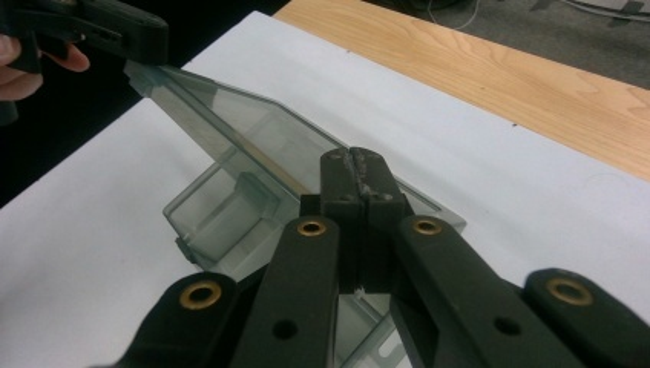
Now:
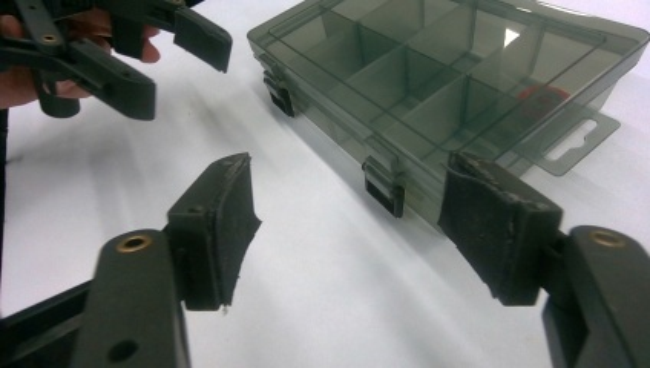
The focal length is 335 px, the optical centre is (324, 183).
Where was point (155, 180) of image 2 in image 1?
[96, 338]
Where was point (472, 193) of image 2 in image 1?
on the gripper
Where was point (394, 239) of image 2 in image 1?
out of view
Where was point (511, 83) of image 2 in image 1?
hidden
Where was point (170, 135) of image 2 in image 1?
[107, 284]
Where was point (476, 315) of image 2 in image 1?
out of view
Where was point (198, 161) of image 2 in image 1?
[132, 317]
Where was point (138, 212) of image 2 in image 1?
out of view
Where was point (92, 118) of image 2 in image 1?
[35, 260]
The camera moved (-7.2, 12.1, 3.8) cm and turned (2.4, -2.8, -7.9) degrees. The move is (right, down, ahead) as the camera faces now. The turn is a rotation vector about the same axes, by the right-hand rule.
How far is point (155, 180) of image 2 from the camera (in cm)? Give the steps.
Match in image 1: (96, 338)
Lens distortion: small
Without the rotation = (96, 338) rotated by (-2.4, 2.8, 7.9) degrees = (96, 318)
Shift in y = 318 − 180 = 138 px
Pixels from centre = 318 − 183 = 135 px
Depth = (focal length × move down − pixels from centre × move ahead) / shift = (335 × 12.1 − 135 × 3.8) / 138 = (4053.5 − 513) / 138 = 3540.5 / 138 = 25.7 cm
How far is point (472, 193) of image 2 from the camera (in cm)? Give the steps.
Match in image 1: it moves with the camera, so can't triangulate
Estimated depth ≈ 8.8 cm
